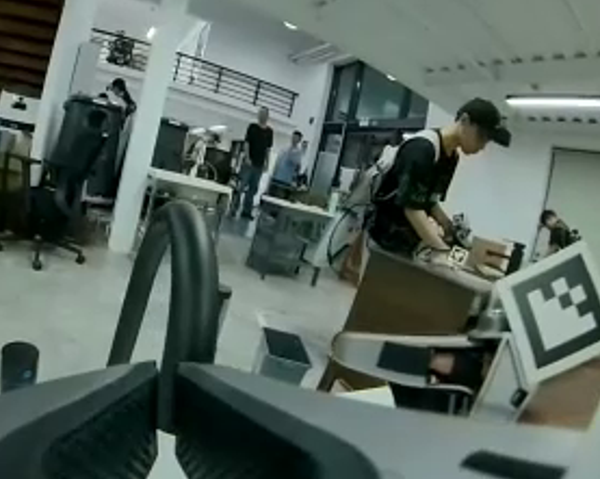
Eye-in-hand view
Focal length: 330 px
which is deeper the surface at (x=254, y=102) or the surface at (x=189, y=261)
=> the surface at (x=254, y=102)
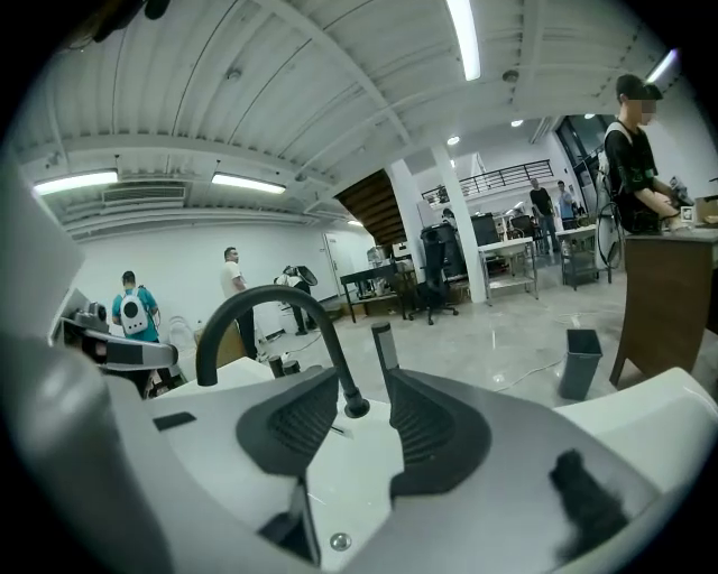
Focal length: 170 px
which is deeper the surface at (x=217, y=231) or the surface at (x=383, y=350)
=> the surface at (x=217, y=231)
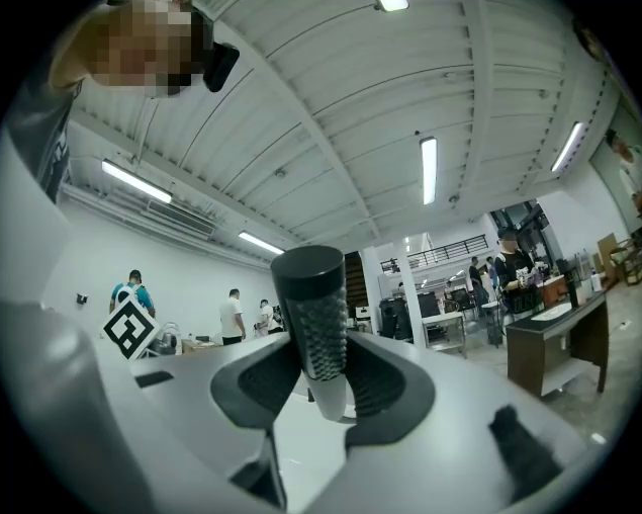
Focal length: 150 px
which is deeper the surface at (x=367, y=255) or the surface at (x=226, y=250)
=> the surface at (x=367, y=255)
